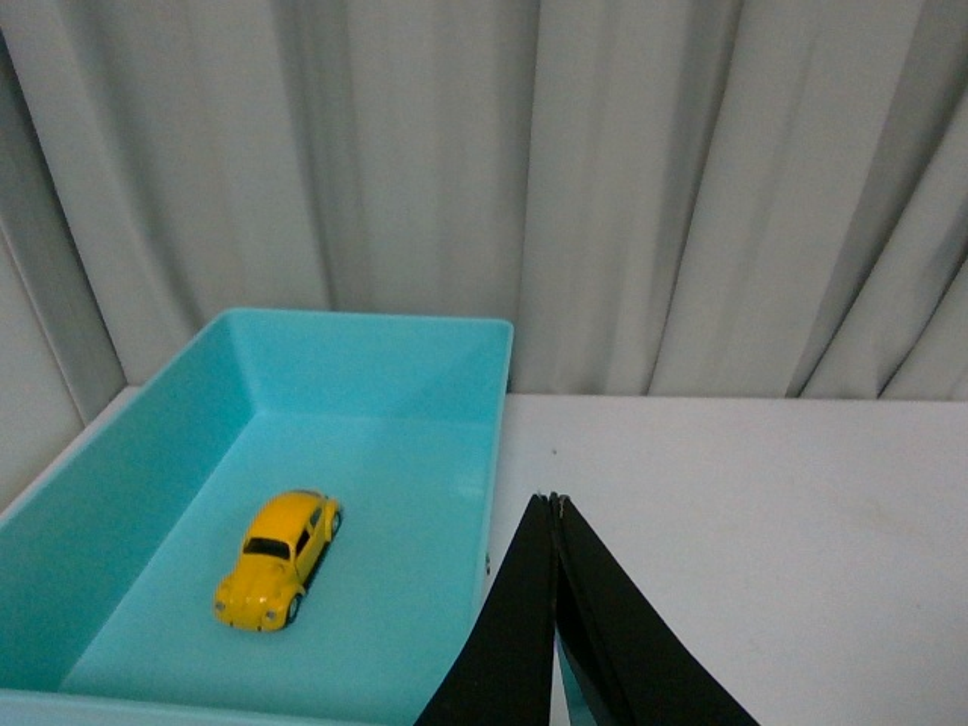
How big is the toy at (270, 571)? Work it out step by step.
Physical size ≈ 9.1 cm
Endpoints: (243, 629), (310, 490)
Apparent size = √((310 − 243)² + (629 − 490)²) = 154 px
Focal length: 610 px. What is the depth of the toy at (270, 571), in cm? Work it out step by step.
Depth = focal length × physical size / apparent size = 610 × 9.1 / 154 = 36.0 cm
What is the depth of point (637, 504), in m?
0.45
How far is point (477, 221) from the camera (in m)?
0.47
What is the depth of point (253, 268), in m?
0.49
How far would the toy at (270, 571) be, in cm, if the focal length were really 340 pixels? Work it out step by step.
Depth = focal length × physical size / apparent size = 340 × 9.1 / 154 = 20.1 cm
